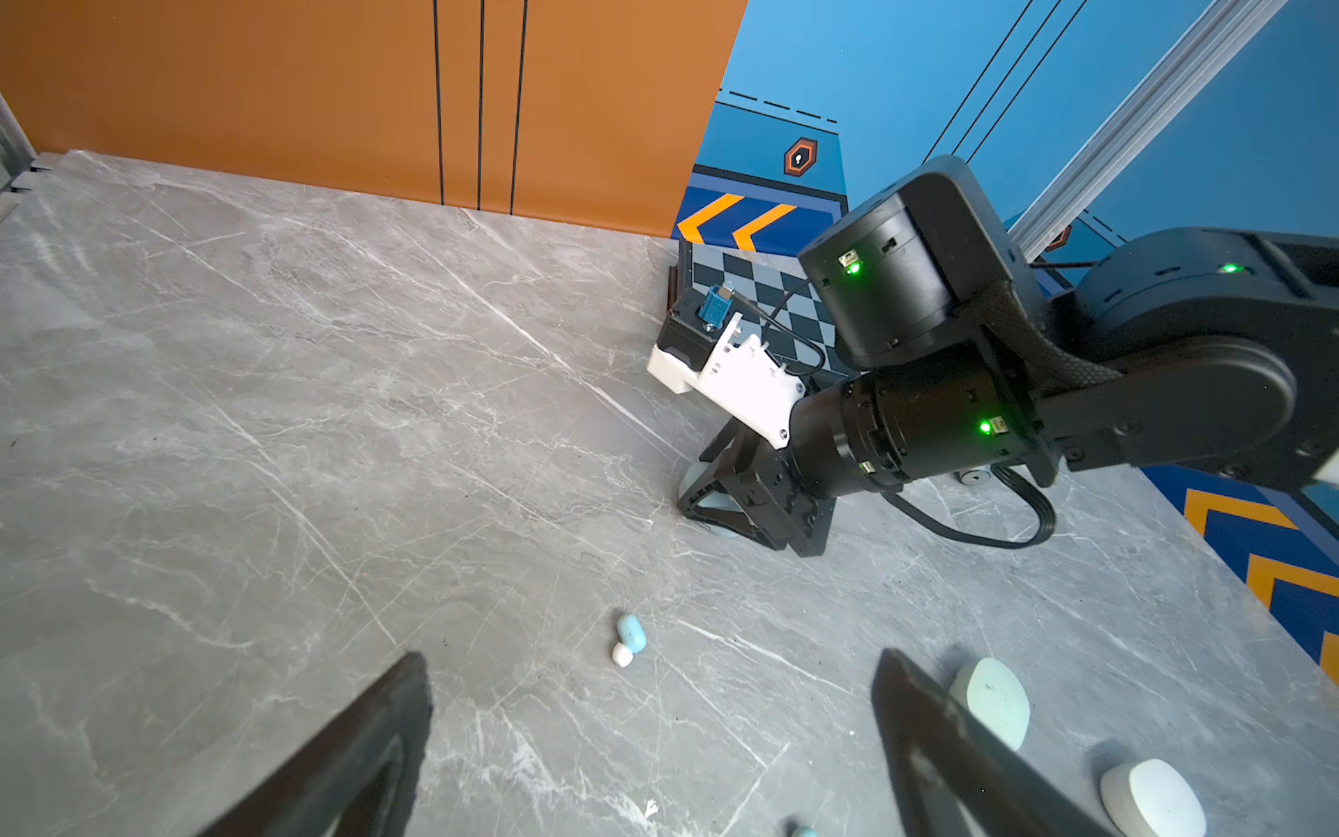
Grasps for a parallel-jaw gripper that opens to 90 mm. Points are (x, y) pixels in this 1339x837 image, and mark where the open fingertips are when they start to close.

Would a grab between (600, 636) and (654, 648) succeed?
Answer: Yes

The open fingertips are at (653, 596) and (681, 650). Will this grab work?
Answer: No

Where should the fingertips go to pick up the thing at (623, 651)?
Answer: [[596, 639], [658, 650]]

